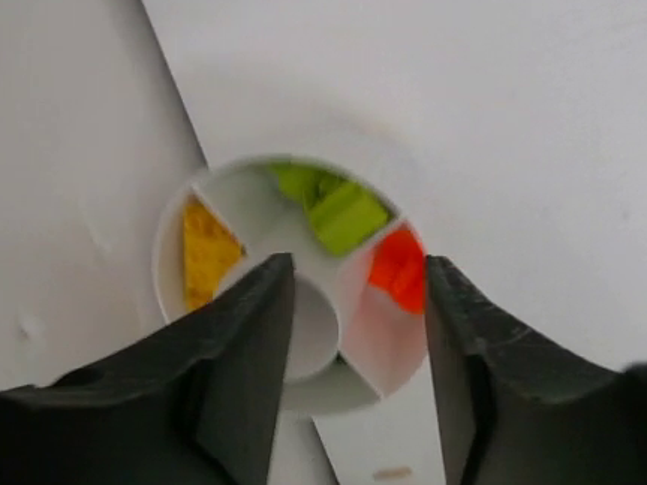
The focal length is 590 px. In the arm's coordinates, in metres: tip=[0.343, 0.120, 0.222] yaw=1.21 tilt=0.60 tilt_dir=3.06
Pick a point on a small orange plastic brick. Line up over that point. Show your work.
Small orange plastic brick: pixel (399, 255)
Spot straight below the gripper: (434, 123)
Error right in the picture ≈ -0.014 m
Error up in the picture ≈ -0.067 m
Picture right, in the arm's axes = (cos(yaw), sin(yaw)) = (cos(1.21), sin(1.21)) = (0.353, 0.936)
Picture up, in the arm's axes = (-sin(yaw), cos(yaw)) = (-0.936, 0.353)
Move = error right * picture right + error up * picture up = -0.014 * (0.353, 0.936) + (-0.067) * (-0.936, 0.353) = (0.058, -0.037) m
Target = tip + move = (0.343, 0.120) + (0.058, -0.037) = (0.401, 0.083) m
Distance to move = sqrt(0.058^2 + (-0.037)^2) = 0.069 m
Already lined up (within 0.02 m)? 0.069 >= 0.02, so no
